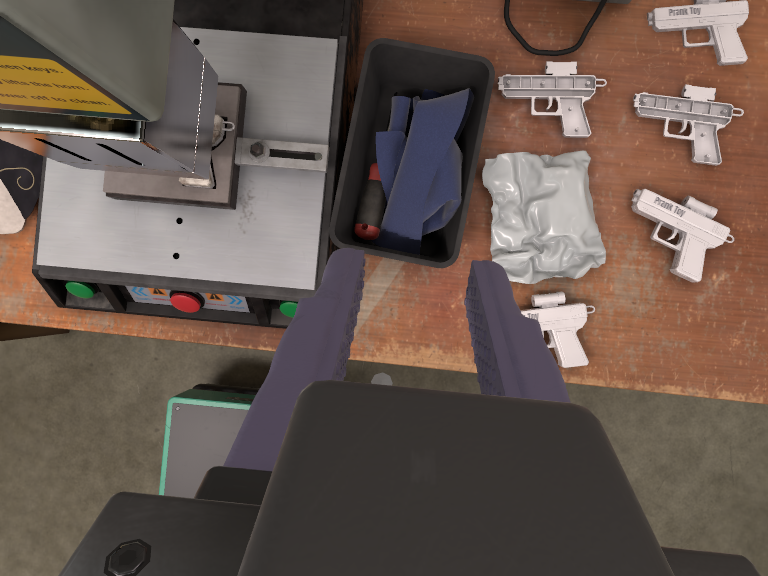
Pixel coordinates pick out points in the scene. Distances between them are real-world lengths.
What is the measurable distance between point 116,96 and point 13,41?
5.4 cm

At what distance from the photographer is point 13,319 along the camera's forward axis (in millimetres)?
674

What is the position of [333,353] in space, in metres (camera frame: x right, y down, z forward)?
(-0.011, 0.015, 0.110)

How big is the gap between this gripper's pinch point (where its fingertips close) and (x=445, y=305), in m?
0.497

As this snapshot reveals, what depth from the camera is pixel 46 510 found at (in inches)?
55.08

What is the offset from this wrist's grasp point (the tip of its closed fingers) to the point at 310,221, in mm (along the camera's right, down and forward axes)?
(-100, -76, 417)

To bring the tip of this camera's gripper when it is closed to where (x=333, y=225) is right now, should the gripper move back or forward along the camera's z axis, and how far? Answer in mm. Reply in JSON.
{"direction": "forward", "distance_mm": 411}

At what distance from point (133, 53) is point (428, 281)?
0.471 meters

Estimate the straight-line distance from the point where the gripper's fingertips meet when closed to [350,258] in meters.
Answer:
0.026

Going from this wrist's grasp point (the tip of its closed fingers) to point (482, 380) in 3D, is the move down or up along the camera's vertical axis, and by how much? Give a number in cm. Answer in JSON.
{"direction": "down", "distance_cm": 2.8}

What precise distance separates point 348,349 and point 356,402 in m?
0.085

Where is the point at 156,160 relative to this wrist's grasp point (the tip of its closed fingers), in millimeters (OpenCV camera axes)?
(-210, -108, 256)

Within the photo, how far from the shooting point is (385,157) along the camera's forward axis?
0.614 m

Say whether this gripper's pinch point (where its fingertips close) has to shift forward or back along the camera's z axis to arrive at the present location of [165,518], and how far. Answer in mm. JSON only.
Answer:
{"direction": "back", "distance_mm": 109}

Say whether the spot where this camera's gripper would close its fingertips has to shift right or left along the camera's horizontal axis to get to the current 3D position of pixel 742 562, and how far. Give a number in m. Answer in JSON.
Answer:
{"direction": "right", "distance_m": 0.033}

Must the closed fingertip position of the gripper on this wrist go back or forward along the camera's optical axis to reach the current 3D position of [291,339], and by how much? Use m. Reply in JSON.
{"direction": "back", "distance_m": 0.056}

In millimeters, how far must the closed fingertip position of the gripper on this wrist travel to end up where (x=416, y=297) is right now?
494

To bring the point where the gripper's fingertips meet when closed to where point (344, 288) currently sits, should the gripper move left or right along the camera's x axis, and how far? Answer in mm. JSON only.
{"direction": "left", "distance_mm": 22}

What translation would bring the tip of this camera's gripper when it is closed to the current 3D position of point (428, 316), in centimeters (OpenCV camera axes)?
(5.0, 4.3, 49.1)

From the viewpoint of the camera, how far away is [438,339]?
0.659 m
